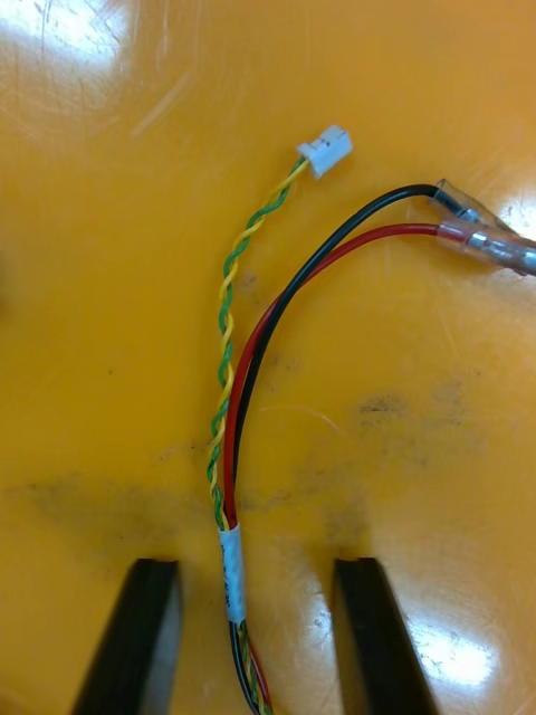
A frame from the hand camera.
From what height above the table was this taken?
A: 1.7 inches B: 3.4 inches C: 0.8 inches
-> B: 3.4 inches
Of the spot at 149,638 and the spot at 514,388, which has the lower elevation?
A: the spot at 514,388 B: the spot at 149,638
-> A: the spot at 514,388
